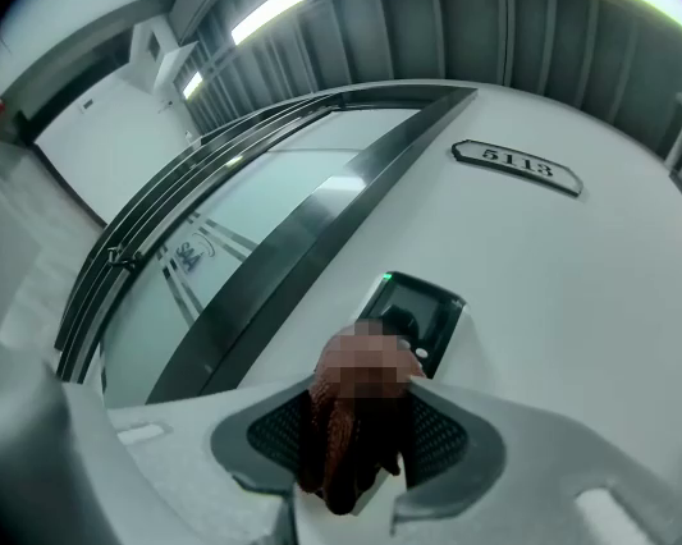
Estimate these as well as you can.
> Give me the range from the camera to the cloth @ 348,443. Answer in a sentence.
In this image, the depth of the cloth @ 348,443 is roughly 2.8 inches.
> Give me the range from the camera to the room number plate @ 516,165. Answer in a sentence.
The depth of the room number plate @ 516,165 is 9.9 inches.
> Work out how far the spot at pixel 394,252 is from the camera's viewpoint. Answer in a sentence.
The z-distance from the camera to the spot at pixel 394,252 is 8.7 inches.
> From the camera's point of view, is the spot at pixel 392,292 or the spot at pixel 293,293 farther away? Answer in a sentence.
When the spot at pixel 293,293 and the spot at pixel 392,292 are compared by camera distance, the farther is the spot at pixel 293,293.
> Which one's further back, the spot at pixel 328,238 or the spot at pixel 375,196? Answer in a sentence.
As for the spot at pixel 328,238 and the spot at pixel 375,196, the farther away is the spot at pixel 375,196.
> is the spot at pixel 196,393 closer than 10 inches to the camera
yes
> Report the depth value at the spot at pixel 371,270. Answer in a sentence.
The depth of the spot at pixel 371,270 is 8.4 inches.
> If I drew a straight line from the room number plate @ 516,165 to the cloth @ 348,443, how long would it be? Answer in a sentence.
The actual distance between the room number plate @ 516,165 and the cloth @ 348,443 is close to 18.2 inches.
